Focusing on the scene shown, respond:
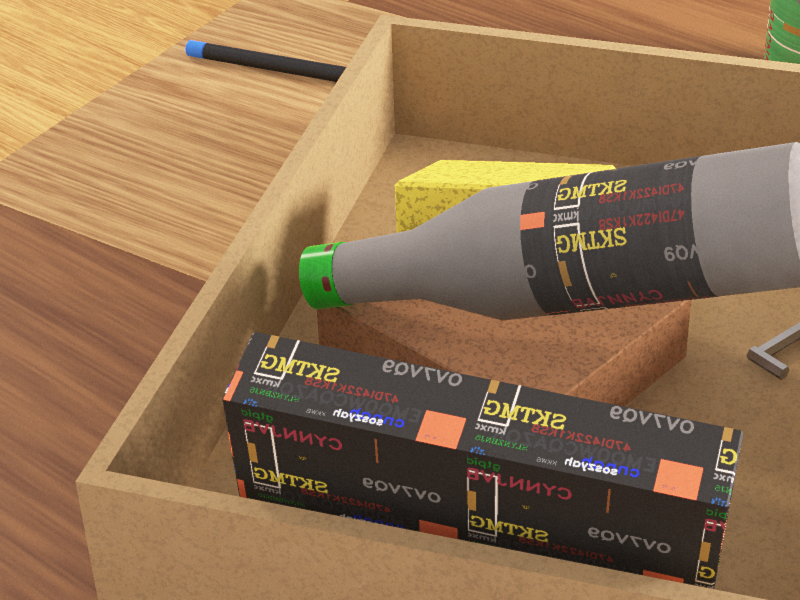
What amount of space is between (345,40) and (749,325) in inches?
14.77

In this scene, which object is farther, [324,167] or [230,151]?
[230,151]

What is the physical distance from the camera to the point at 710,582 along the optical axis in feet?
2.044

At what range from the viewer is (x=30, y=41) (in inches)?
100.41

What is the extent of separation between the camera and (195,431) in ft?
2.474

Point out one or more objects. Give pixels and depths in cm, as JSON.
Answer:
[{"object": "box", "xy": [480, 460], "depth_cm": 60.9}]

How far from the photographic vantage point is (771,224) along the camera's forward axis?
679 millimetres

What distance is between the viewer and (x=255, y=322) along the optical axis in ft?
2.657

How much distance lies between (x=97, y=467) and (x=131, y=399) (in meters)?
0.042

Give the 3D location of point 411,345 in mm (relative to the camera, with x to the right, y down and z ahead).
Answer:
(5, 21, 779)

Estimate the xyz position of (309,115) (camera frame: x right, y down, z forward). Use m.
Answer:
(-0.055, -0.111, 1.023)

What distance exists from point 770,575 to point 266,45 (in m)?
0.534

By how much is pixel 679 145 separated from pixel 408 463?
387 millimetres

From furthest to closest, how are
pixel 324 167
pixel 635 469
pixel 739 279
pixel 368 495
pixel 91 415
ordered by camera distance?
pixel 324 167 → pixel 91 415 → pixel 739 279 → pixel 368 495 → pixel 635 469

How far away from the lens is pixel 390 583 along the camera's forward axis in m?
0.641

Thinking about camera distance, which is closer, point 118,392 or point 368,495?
point 368,495

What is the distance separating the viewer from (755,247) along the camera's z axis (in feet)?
2.245

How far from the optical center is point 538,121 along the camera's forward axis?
96.5 centimetres
